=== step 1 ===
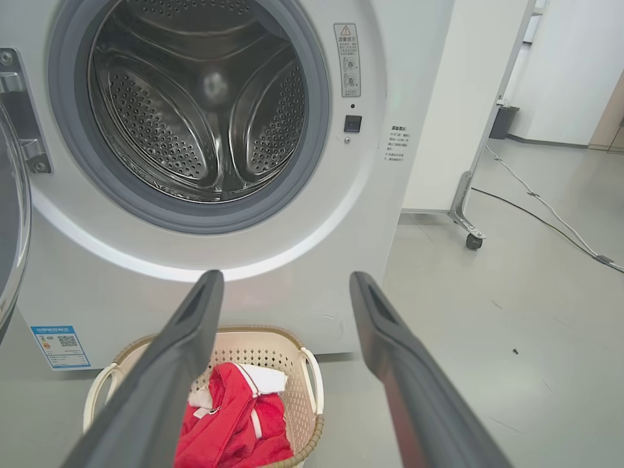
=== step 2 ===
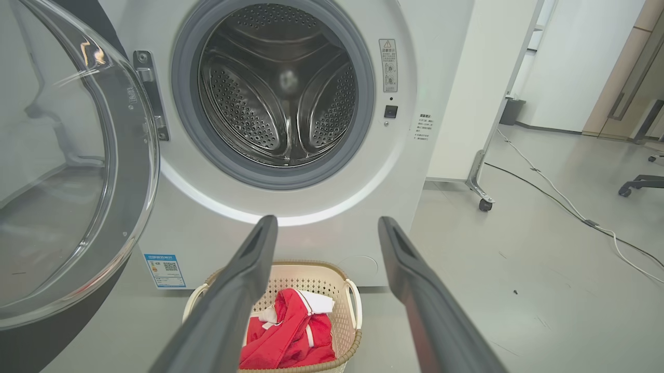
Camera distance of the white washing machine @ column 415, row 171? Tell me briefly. That's 50.5 cm.
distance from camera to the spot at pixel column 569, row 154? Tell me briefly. Somewhere near 214.9 cm.
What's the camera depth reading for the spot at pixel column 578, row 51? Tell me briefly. 251.6 cm.
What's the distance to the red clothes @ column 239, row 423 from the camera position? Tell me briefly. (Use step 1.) Somewhere near 43.2 cm.
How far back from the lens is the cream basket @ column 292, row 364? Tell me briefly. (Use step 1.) Approximately 52.5 cm.
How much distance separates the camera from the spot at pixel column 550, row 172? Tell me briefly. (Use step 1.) I'd estimate 224.2 cm.
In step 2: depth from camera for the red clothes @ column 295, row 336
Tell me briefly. 46.7 cm, roughly.
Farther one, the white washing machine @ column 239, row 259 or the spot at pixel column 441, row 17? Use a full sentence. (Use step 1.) The white washing machine @ column 239, row 259 is the more distant one.
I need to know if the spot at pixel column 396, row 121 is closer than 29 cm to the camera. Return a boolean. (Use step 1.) False
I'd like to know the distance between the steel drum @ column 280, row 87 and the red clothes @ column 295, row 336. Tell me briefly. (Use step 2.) About 48.1 cm, straight-line.
